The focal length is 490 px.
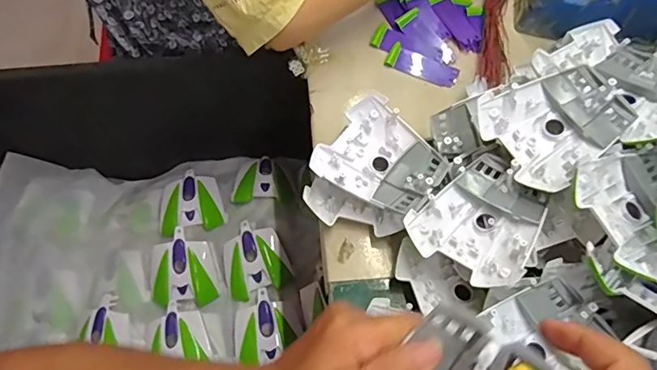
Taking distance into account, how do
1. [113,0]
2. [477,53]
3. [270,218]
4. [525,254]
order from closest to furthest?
[525,254], [477,53], [113,0], [270,218]

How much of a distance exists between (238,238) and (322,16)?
0.35 m

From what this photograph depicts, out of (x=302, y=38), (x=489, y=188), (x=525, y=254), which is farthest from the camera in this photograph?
(x=302, y=38)

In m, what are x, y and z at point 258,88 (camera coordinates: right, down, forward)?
(-0.103, -0.142, 0.719)

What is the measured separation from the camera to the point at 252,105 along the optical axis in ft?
2.43

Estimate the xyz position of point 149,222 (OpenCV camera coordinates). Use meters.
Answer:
(-0.273, 0.058, 0.748)

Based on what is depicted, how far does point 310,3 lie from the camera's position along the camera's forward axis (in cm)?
47.3

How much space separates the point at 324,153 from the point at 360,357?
0.23 m

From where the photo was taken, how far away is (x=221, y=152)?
79.6 cm

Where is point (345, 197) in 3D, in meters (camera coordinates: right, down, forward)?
(0.017, 0.012, 0.469)

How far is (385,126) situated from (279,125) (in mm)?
334

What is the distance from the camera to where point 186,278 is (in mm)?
668

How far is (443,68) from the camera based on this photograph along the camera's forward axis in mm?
545

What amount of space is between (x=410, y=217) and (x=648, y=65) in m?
0.27

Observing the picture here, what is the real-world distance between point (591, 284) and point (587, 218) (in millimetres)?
55

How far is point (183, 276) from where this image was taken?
66.7cm

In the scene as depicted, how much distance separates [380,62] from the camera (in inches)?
21.69

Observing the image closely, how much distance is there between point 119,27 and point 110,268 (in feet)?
1.08

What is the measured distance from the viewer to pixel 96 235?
2.373ft

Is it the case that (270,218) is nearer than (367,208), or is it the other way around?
(367,208)

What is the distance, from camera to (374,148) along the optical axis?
0.47 meters

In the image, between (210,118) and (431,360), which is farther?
(210,118)
